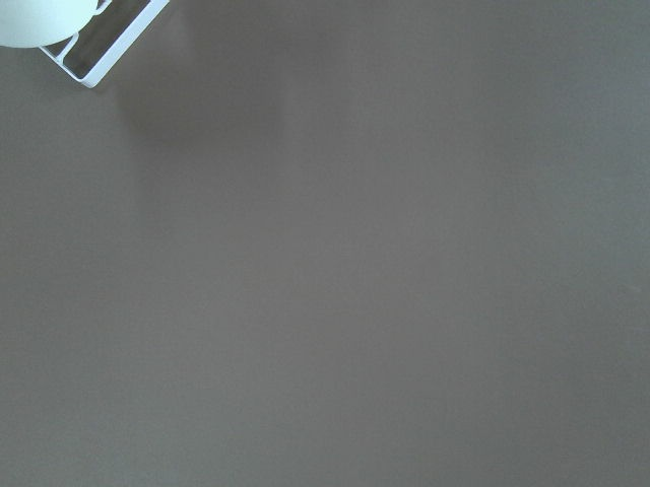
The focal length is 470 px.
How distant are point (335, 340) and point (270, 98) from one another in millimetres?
179

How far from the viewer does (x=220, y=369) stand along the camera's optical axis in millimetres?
337

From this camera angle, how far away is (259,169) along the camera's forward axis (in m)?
0.34

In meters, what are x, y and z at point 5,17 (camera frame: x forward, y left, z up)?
(0.245, 0.167, 0.120)

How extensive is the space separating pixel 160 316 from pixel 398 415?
0.600 feet

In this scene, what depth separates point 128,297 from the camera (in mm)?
340

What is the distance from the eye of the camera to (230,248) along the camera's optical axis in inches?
13.32

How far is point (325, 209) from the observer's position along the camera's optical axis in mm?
337

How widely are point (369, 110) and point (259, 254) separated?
129 millimetres

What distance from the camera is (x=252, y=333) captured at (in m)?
0.34

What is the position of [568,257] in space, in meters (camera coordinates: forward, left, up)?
(0.331, -0.170, -0.008)

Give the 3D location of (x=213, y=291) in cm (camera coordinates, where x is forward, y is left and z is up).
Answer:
(33.8, 8.0, -3.3)

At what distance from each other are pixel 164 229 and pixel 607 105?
328 millimetres

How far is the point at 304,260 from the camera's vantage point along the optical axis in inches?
13.25

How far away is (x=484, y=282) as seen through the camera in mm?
332

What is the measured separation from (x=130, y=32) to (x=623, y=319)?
405 mm

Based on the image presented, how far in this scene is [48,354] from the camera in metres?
0.34

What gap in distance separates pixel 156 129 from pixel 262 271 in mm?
128
